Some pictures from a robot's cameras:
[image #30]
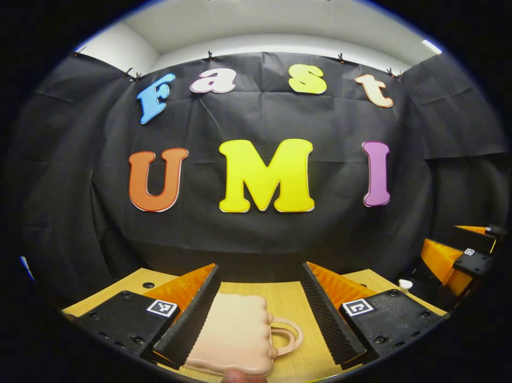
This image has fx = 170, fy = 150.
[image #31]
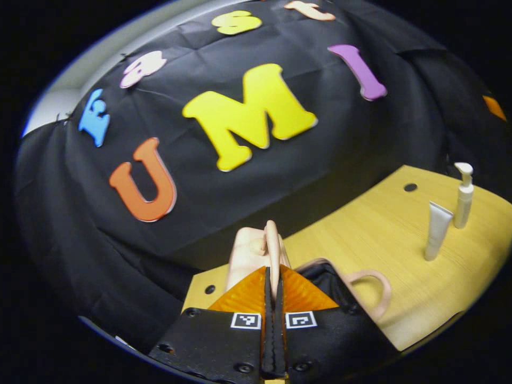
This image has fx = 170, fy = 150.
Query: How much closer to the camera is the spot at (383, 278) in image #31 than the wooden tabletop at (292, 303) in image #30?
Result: 212 millimeters
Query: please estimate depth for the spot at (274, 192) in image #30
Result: 560 millimeters
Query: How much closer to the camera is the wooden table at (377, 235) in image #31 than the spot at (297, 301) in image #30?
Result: 74 millimeters
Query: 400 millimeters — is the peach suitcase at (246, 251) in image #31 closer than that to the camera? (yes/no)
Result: yes
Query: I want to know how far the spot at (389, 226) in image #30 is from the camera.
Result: 535 millimeters
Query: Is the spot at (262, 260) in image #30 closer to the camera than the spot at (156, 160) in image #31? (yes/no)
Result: no
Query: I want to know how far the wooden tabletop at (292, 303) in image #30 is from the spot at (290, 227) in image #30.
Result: 300 millimeters
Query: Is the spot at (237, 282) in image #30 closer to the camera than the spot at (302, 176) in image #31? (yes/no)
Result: no
